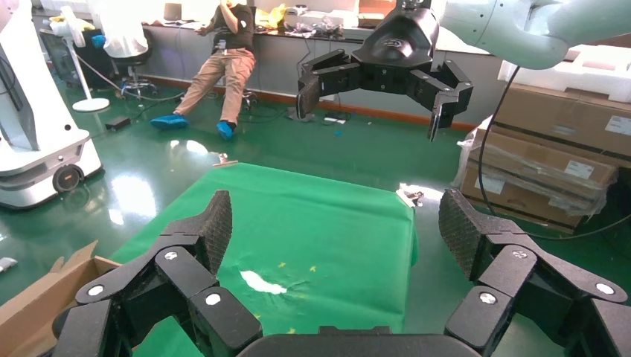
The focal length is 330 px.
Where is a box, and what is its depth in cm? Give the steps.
Pixel: (574, 119)
Endpoints: (562, 143), (577, 91)
Span in the image = √((577 - 562)² + (143 - 91)²) = 54 px
Physical span ≈ 26.2 cm
Distance from the camera = focal length × physical span / span in the image = 330 × 26.2 / 54 = 160.1 cm
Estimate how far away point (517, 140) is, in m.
1.70
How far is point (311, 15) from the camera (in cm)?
293.9
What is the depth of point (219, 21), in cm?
289.0
